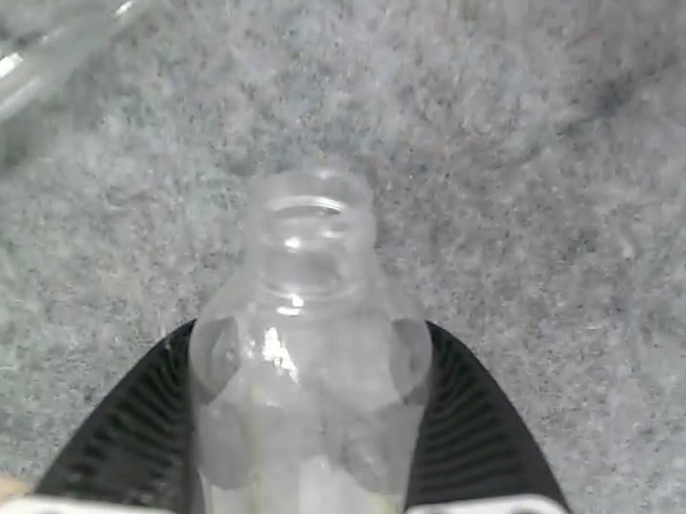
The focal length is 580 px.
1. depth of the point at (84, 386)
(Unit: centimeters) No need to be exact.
16
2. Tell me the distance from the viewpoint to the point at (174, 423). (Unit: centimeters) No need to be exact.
10
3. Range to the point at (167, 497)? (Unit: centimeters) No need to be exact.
8
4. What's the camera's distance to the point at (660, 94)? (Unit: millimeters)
153
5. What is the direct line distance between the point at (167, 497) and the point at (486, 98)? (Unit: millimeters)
118
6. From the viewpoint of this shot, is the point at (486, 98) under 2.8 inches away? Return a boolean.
False
